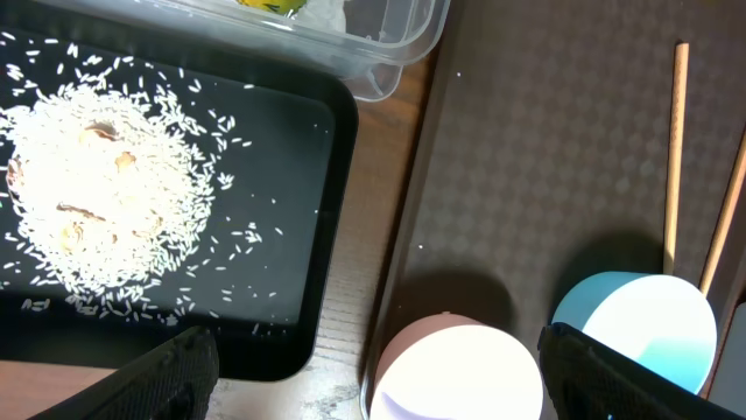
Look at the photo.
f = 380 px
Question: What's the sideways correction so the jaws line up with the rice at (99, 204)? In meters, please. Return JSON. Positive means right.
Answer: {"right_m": -0.172}

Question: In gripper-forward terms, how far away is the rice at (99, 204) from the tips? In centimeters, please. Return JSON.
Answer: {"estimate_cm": 14.1}

